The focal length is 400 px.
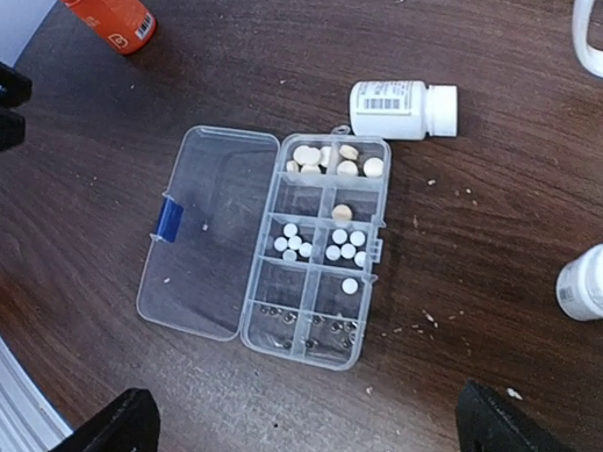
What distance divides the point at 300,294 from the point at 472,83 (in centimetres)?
16.7

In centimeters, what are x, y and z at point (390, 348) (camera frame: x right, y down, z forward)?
(4.7, 6.5, 19.8)

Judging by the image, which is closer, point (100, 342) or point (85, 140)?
point (100, 342)

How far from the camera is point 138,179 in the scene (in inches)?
11.56

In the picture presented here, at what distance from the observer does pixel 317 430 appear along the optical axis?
19.8 centimetres

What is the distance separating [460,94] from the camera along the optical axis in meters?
0.222

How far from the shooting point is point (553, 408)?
159 mm

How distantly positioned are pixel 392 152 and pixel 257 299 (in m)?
0.117

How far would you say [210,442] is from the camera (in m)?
0.216

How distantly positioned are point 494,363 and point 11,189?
0.489 meters

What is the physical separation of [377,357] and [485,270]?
7.3cm

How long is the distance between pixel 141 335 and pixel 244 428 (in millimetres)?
98

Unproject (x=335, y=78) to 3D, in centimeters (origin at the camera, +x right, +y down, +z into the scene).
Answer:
(2.3, -10.0, 25.6)

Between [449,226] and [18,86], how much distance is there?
267 millimetres

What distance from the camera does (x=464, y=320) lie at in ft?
0.620

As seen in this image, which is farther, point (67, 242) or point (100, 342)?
point (67, 242)

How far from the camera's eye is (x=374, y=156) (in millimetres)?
225

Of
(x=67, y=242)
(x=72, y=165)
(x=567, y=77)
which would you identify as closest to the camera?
(x=567, y=77)

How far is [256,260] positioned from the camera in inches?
8.85

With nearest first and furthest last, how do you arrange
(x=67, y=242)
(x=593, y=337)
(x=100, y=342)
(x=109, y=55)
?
(x=593, y=337) → (x=100, y=342) → (x=67, y=242) → (x=109, y=55)

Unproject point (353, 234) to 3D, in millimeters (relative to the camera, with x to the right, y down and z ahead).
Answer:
(29, 5, 217)

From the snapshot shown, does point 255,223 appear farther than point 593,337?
Yes

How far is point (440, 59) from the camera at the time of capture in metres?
0.233
